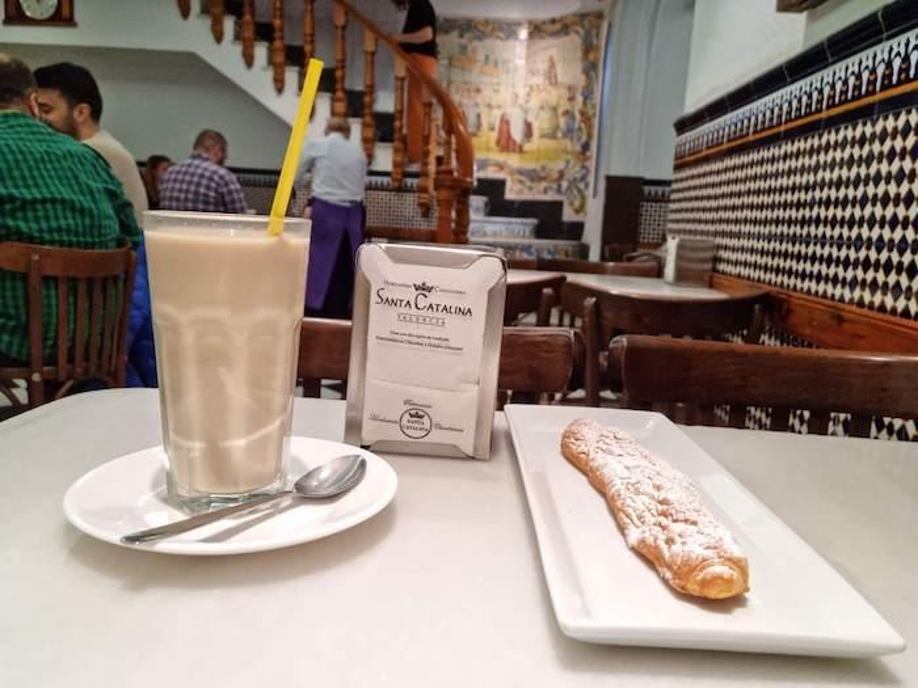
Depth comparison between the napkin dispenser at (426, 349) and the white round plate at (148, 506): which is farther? The napkin dispenser
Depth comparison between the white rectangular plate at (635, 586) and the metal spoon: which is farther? The metal spoon
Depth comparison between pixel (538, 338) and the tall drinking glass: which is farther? Pixel (538, 338)
